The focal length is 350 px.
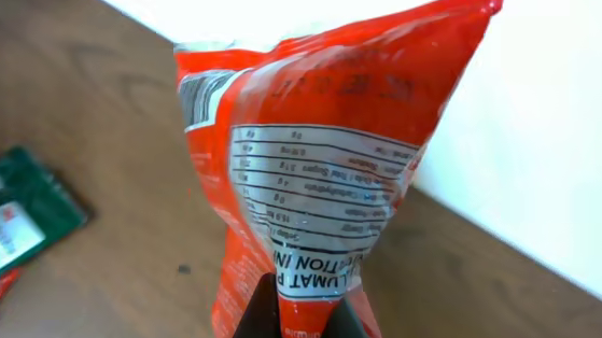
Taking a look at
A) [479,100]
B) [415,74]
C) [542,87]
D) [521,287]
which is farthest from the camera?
[521,287]

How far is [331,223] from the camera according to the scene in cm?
7.2

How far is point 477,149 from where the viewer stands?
0.429 meters

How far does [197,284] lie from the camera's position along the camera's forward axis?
40.2 centimetres

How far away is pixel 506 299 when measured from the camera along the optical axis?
50.3cm

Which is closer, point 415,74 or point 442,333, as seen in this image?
point 415,74

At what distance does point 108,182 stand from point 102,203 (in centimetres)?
2.8

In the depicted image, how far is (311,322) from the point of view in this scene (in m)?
0.072

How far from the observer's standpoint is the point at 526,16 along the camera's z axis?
0.307 metres

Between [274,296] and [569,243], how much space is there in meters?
0.561

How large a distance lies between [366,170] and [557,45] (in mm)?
340

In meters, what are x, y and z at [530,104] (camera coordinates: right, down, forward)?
(0.233, -0.065, 0.360)

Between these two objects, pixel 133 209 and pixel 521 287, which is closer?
pixel 133 209

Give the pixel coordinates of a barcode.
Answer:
[206, 98]

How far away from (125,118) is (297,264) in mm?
466

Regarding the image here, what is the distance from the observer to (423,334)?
449mm

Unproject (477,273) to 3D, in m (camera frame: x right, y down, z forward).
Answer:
(0.255, 0.152, 0.508)

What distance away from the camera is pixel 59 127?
43.5 centimetres
